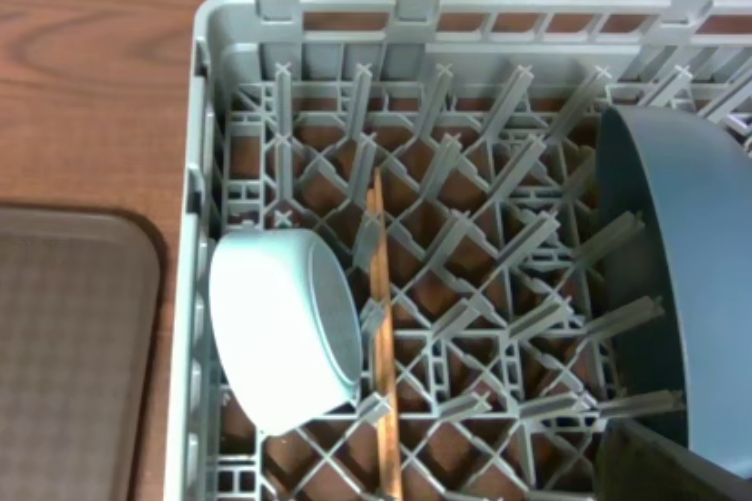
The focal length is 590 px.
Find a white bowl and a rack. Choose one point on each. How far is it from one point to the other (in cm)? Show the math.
White bowl: at (286, 325), depth ≈ 29.4 cm
Rack: at (204, 149), depth ≈ 36.9 cm
Offset in the image plane ≈ 11.4 cm
Depth offset = 36.9 - 29.4 = 7.5 cm
Distance = √(offset in the image plane² + depth offset²) = √(11.4² + 7.5²) = 13.6 cm
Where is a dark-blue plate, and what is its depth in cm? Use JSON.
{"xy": [694, 296], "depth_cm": 22.1}
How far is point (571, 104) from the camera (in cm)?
43.6
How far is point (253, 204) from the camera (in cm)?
43.5
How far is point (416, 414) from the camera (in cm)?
38.2
